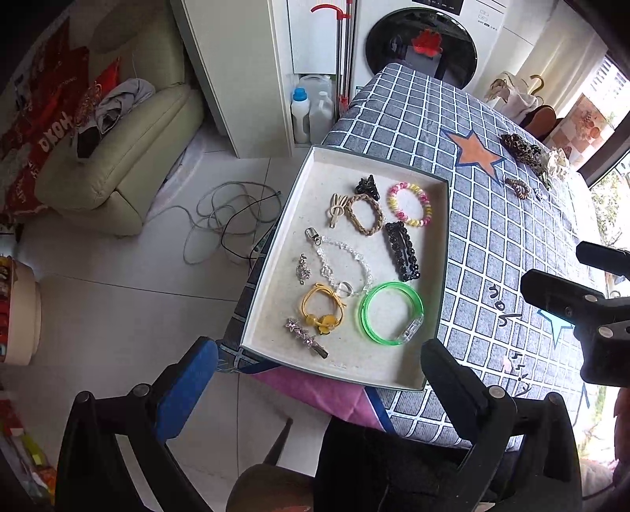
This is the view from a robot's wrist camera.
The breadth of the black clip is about three centimetres.
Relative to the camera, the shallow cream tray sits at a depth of thirty centimetres.
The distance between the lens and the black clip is thirty-one centimetres.
